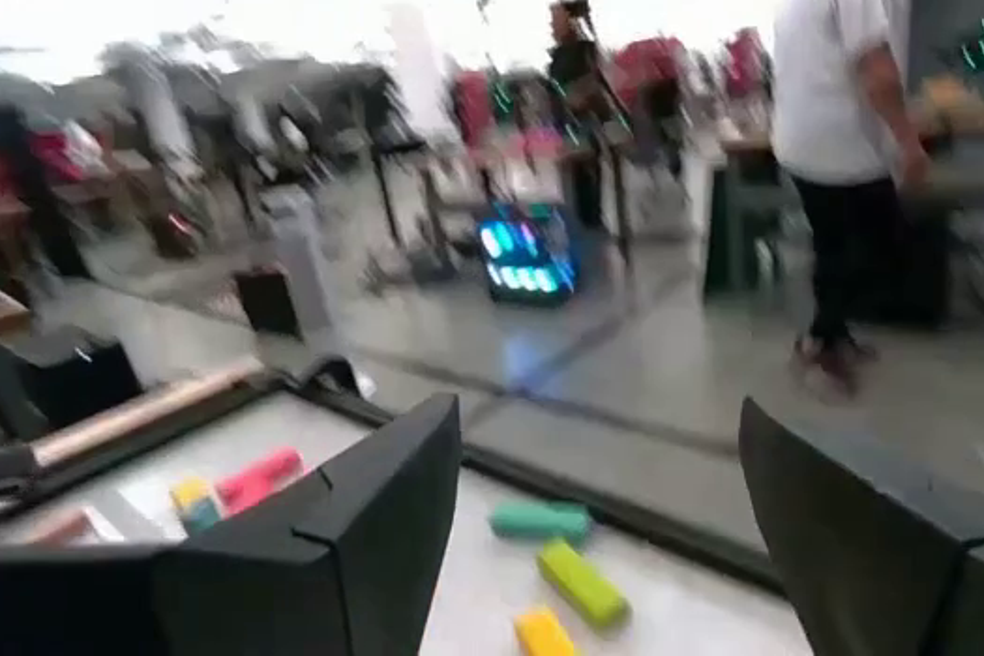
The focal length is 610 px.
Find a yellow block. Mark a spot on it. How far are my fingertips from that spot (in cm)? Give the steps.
Where the fingertips would meet: pixel (602, 423), depth ≈ 10.9 cm
Yellow block: pixel (540, 619), depth ≈ 37.9 cm
Forward = object depth - fingertip depth = 37.9 - 10.9 = 27.0 cm
Right of the fingertips ≈ -1.2 cm
Down from the fingertips ≈ 16.9 cm
Straight-line distance = √(forward² + right² + down²) = √(27.0² + (-1.2)² + 16.9²) = 31.9 cm
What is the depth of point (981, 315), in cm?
259.4
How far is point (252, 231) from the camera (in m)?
4.083
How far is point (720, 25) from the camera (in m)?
3.389
